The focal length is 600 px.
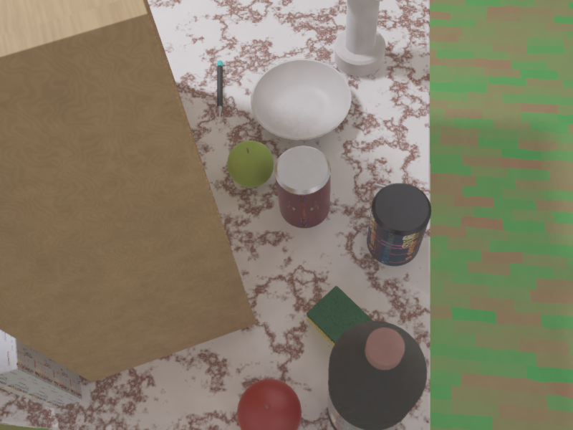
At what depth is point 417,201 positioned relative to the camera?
74.7cm

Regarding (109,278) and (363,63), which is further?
(363,63)

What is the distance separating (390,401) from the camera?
0.51 meters

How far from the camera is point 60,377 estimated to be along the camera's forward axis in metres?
0.72

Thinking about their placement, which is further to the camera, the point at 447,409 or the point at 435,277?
the point at 435,277

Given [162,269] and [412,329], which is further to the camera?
[412,329]

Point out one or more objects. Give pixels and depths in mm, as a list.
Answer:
- bottle (374,377): 488 mm
- can (397,223): 735 mm
- pen (219,87): 975 mm

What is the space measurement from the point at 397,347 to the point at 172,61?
71.7 cm

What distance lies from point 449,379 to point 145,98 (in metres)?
1.23

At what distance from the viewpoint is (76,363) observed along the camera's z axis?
0.70 m

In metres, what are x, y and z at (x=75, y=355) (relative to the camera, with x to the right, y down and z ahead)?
(-0.239, 0.159, 0.677)

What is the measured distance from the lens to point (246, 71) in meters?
1.00

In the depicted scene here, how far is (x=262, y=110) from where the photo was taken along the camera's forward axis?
939 millimetres

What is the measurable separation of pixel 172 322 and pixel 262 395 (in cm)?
13.5

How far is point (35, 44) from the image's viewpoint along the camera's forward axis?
0.988ft

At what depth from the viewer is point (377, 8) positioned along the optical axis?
0.89m

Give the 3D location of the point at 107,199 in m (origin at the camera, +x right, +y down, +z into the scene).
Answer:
(-0.131, -0.011, 0.436)

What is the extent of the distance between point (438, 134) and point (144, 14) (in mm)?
1497
